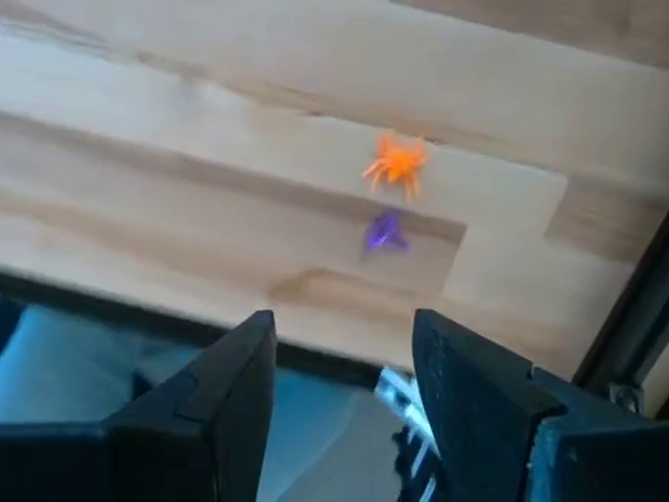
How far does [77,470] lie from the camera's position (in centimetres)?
3.4

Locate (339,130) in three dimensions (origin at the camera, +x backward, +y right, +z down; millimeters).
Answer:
(-220, 2, -58)

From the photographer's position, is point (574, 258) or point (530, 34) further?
point (574, 258)

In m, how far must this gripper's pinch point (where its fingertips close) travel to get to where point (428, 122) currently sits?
0.140

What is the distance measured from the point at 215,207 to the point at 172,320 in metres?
0.081

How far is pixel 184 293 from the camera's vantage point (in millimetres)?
262

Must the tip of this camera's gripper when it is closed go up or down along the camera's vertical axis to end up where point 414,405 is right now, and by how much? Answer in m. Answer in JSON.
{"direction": "down", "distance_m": 0.071}

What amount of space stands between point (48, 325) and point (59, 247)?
5.8 centimetres

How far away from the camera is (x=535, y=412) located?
63mm

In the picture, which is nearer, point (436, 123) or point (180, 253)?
point (436, 123)

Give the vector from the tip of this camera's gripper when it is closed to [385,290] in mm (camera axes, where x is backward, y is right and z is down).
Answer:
(-146, 24, 3)

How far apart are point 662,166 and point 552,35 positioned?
8.3 cm

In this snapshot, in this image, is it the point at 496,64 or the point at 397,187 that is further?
the point at 397,187

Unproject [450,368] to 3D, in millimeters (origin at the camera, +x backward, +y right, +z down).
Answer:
(-85, 21, 22)

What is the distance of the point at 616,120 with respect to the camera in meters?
0.213

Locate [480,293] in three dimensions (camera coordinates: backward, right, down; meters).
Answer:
(-0.253, 0.079, 0.023)

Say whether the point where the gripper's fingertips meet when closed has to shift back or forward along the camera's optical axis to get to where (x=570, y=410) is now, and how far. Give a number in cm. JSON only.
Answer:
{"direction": "back", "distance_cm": 4.7}

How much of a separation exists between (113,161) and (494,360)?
0.219 m

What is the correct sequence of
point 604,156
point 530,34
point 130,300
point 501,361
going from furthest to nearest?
point 130,300 > point 604,156 > point 530,34 > point 501,361

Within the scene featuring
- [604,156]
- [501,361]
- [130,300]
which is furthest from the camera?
[130,300]

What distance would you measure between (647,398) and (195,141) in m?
0.279

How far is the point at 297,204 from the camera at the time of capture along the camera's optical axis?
0.237 metres

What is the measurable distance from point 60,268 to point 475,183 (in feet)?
0.784

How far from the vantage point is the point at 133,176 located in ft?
0.767

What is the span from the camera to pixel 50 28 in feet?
0.674

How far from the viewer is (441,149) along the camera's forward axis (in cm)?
22.2

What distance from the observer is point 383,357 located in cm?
27.5
